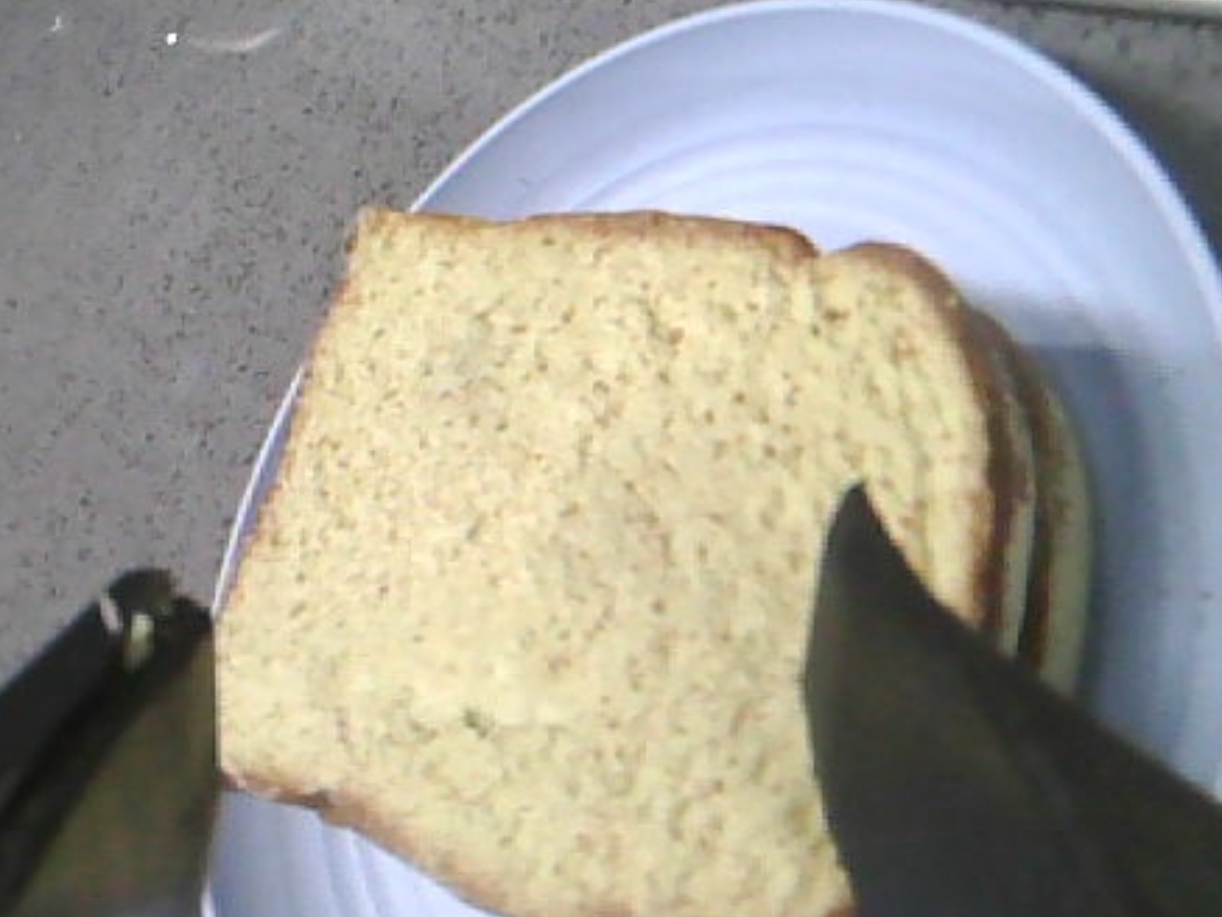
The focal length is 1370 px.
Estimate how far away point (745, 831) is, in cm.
18.4
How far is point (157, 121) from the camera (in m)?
0.527
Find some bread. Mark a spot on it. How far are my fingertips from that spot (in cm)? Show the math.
Where the fingertips would meet: at (507, 661), depth ≈ 11.7 cm
Bread: at (515, 622), depth ≈ 21.7 cm
Forward = object depth − fingertip depth = 21.7 − 11.7 = 10.0 cm
Right of the fingertips ≈ 0.4 cm
Down from the fingertips ≈ 2.2 cm
Distance = √(forward² + right² + down²) = √(10.0² + 0.4² + 2.2²) = 10.2 cm
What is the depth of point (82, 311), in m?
0.503
